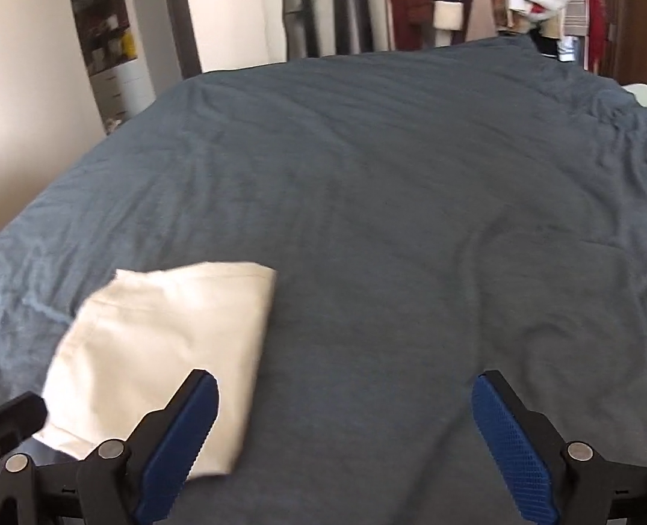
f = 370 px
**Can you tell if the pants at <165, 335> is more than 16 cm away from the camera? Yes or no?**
yes

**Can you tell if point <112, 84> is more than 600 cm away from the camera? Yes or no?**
no

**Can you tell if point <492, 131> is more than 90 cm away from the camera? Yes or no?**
no

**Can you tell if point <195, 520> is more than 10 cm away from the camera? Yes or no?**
yes

